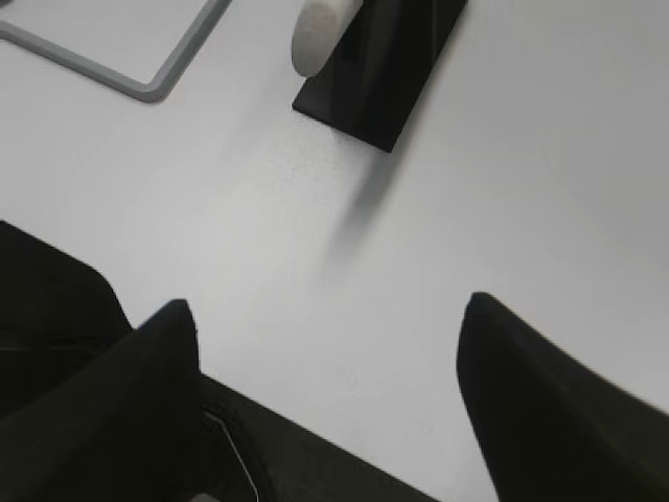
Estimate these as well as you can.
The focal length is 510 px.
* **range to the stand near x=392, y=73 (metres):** 0.372
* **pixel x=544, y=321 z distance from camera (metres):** 0.328
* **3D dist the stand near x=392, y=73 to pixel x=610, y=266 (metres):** 0.199
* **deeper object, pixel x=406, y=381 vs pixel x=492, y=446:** pixel x=406, y=381
